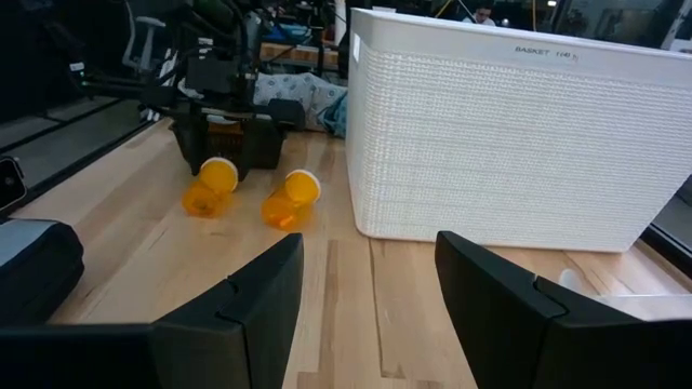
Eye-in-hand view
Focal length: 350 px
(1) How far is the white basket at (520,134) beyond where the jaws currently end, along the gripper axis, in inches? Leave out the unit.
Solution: 8.7
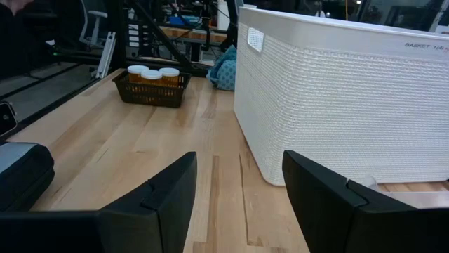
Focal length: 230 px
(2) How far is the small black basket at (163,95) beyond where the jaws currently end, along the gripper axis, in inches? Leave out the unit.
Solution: 15.0
